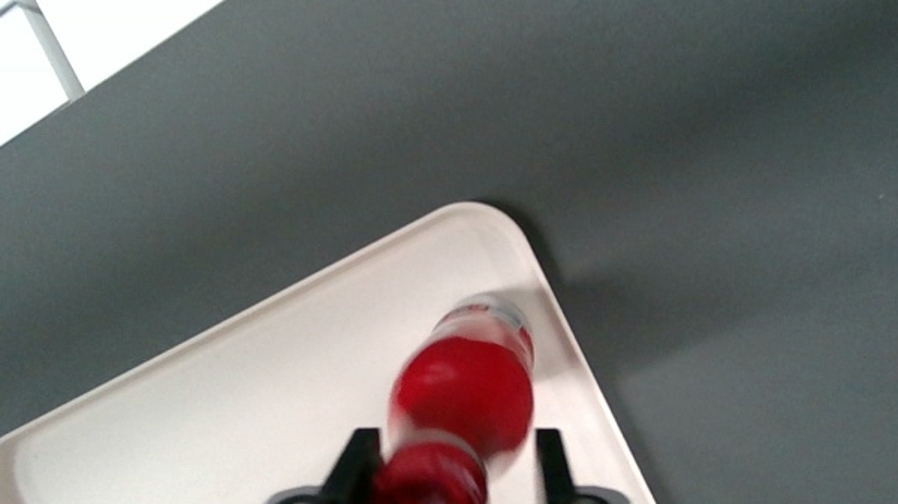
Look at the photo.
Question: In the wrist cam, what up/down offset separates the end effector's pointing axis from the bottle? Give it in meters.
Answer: Approximately 0.014m up.

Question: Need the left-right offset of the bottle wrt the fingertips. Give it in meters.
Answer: My estimate is 0.003m right.

